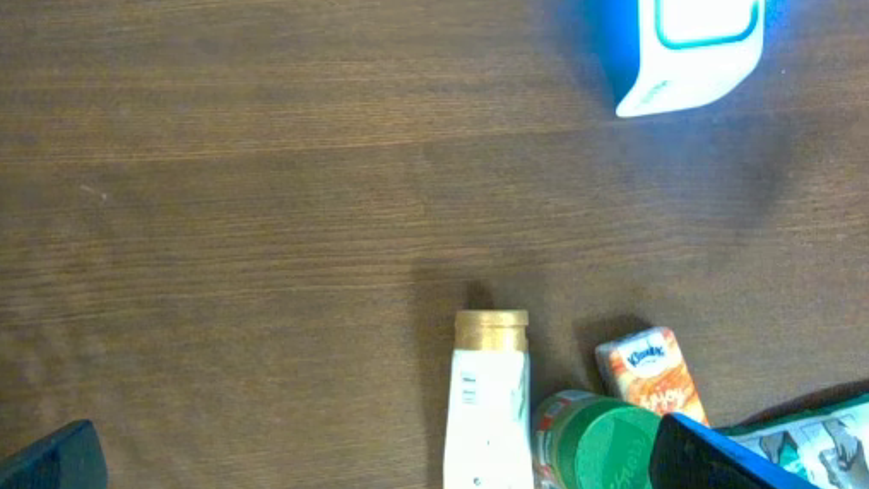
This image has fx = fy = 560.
**Question:** Lateral offset, tool tip to the white barcode scanner @ (x=693, y=4)? Round it.
**Answer:** Right: 20 cm

**Question:** Lateral offset, tool tip to the small jar @ (x=594, y=431)? Round it.
**Answer:** Right: 12 cm

**Question:** Question for the scene: gripper goes 20 cm ahead in its facing direction — is the white barcode scanner @ (x=693, y=4) still beyond it?
**Answer:** Yes

**Question:** Robot self-check: advance 30 cm in gripper direction; still short of the small jar @ (x=594, y=431)?
**Answer:** No

